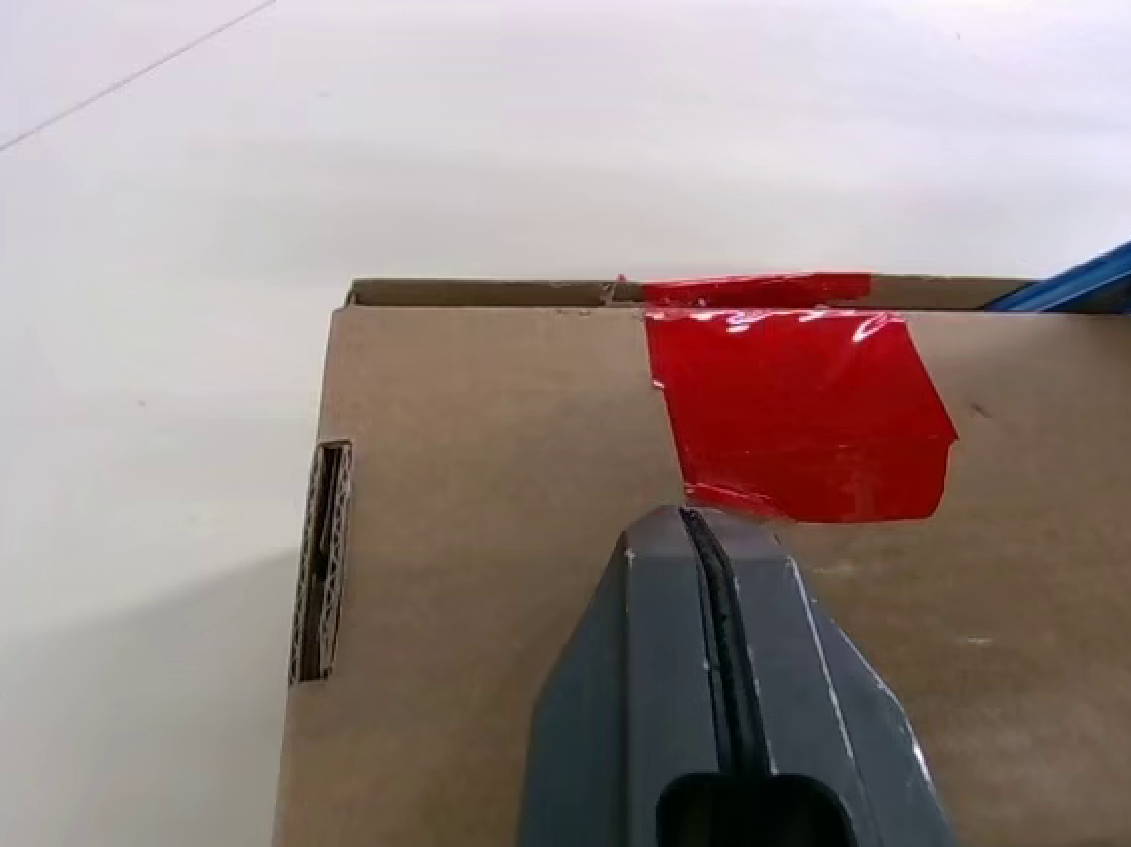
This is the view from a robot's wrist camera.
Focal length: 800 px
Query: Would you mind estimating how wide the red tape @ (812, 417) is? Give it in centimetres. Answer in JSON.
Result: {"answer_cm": 4.3}
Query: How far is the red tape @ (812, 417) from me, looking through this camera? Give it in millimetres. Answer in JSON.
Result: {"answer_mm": 119}
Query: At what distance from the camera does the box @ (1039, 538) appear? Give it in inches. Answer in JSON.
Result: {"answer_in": 4.3}
